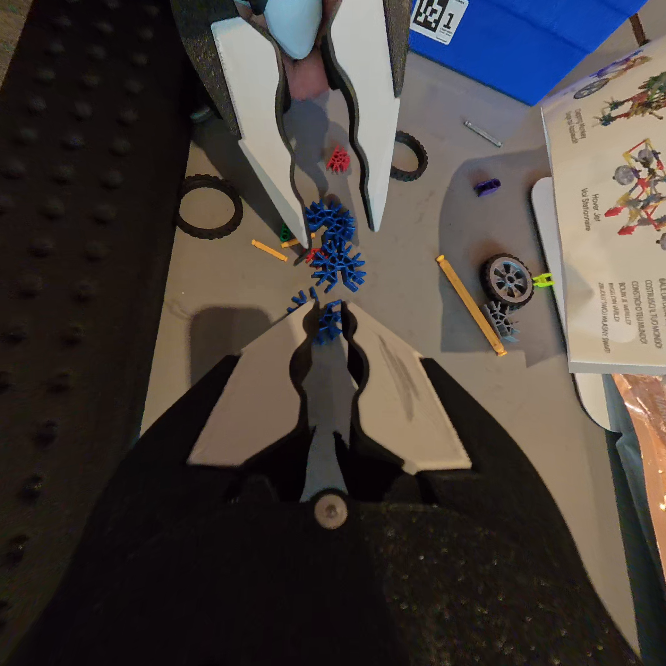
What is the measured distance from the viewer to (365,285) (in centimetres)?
19.8

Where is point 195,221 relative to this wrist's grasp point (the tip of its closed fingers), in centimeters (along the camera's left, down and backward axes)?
(9.0, -5.8, -3.0)

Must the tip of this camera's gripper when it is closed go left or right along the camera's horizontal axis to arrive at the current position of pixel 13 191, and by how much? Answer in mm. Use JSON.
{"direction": "left", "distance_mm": 165}

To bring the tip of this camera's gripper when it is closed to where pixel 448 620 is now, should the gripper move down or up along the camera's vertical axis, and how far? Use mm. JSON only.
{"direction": "down", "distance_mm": 56}

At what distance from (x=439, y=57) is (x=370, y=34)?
0.212 meters

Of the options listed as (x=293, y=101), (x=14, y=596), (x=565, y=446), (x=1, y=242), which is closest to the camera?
(x=14, y=596)

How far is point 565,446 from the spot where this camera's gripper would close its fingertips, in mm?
199

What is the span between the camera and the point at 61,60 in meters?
0.165

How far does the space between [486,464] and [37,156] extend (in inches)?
9.67

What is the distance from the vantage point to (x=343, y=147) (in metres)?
0.223

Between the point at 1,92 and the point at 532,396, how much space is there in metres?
0.380

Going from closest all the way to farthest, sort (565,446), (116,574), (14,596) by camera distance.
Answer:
(116,574), (14,596), (565,446)

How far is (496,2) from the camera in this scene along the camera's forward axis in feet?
0.726

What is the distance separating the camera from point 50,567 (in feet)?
0.368

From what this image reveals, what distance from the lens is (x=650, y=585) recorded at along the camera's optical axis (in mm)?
189

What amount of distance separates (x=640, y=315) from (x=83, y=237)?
0.842ft

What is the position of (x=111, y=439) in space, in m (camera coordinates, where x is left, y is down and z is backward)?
(0.104, 0.050, -0.132)

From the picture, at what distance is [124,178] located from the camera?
0.511 ft

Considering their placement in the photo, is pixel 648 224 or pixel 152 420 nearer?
pixel 648 224

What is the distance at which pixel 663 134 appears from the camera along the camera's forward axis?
11.9 centimetres

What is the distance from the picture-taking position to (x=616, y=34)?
357 millimetres

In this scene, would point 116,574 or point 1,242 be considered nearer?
point 116,574

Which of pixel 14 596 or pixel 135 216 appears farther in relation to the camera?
pixel 135 216

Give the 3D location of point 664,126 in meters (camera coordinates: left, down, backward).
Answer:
(-0.142, -0.089, -0.120)

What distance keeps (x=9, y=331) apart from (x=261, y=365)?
0.132 metres

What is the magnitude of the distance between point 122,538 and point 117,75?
24.5 cm

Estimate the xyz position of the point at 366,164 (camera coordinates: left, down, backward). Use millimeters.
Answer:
(-18, -89, -147)
